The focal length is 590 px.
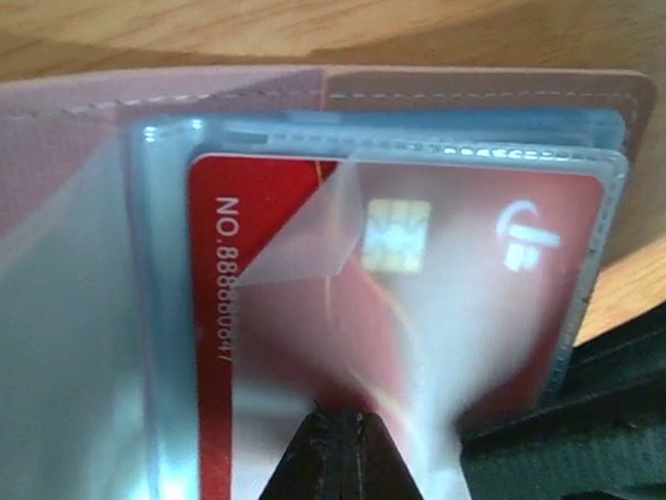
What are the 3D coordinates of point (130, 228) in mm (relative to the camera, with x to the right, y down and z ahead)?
(-25, -3, 74)

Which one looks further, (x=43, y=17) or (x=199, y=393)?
(x=199, y=393)

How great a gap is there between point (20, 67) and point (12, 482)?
53 millimetres

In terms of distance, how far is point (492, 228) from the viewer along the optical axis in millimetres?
78

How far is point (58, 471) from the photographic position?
0.083m

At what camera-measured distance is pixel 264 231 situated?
7.5cm

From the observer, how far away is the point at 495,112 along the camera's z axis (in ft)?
0.290

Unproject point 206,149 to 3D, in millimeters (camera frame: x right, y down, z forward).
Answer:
(-15, -12, 70)

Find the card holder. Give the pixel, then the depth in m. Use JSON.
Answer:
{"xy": [494, 93], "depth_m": 0.090}

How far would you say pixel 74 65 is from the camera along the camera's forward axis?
6.6 centimetres

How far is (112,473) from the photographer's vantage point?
8.9cm

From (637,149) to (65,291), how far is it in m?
0.100

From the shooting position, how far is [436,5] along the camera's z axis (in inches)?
3.14

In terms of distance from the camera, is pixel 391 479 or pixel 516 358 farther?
pixel 516 358

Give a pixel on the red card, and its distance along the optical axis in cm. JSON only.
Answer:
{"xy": [448, 276], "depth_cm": 8.1}

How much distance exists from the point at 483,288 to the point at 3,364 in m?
0.063

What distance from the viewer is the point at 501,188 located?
7.5 cm

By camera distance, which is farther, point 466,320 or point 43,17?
point 466,320
